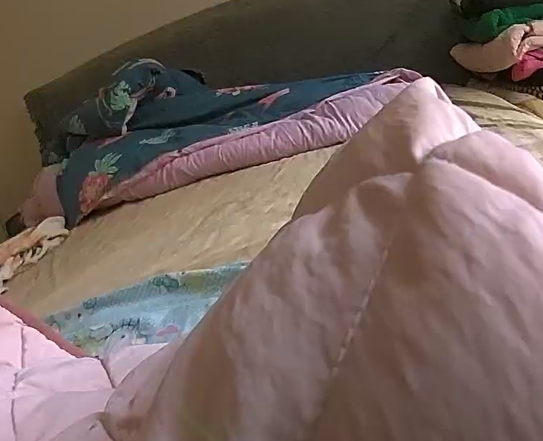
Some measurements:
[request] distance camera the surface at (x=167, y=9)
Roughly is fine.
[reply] ~200cm
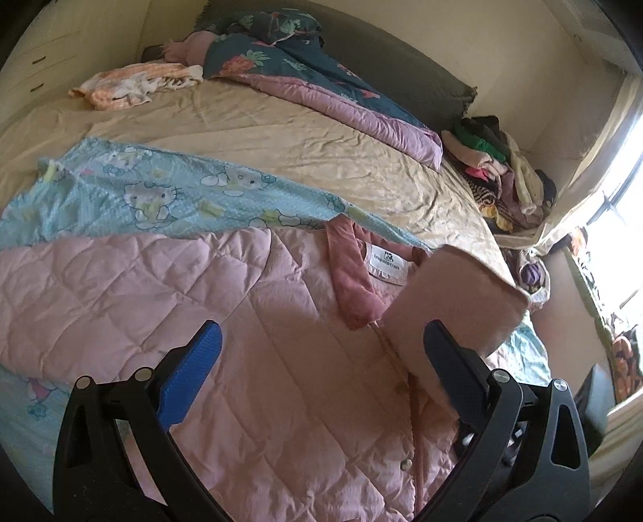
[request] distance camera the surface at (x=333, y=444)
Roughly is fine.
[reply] ~19cm
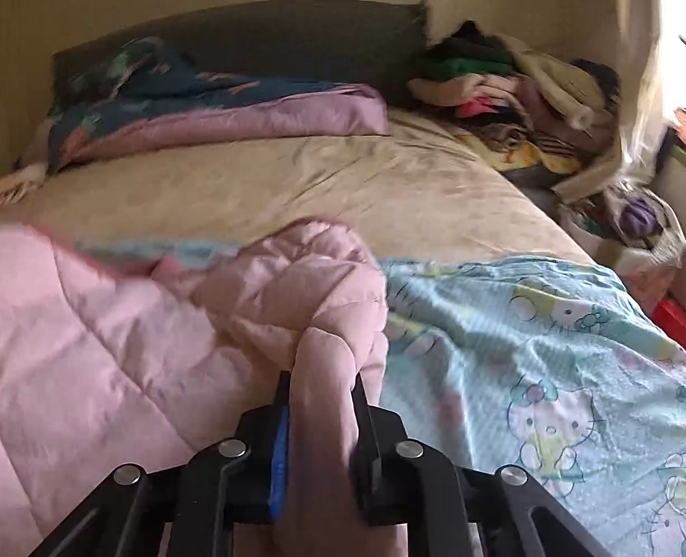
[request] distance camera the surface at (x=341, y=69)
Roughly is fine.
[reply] ~147cm
